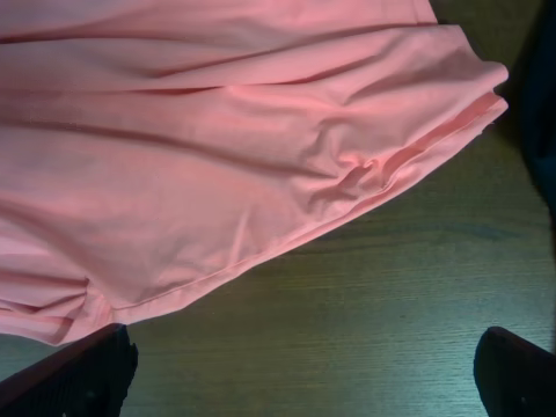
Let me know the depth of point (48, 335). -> Approximately 31.3 cm.
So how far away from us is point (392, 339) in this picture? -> About 28.3 cm from the camera.
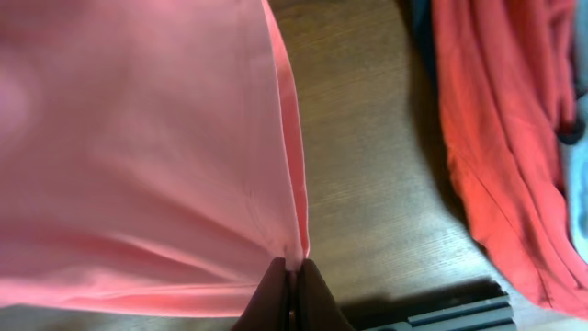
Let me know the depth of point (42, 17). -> Approximately 24.5 cm.
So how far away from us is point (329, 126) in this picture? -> About 29.8 cm from the camera.
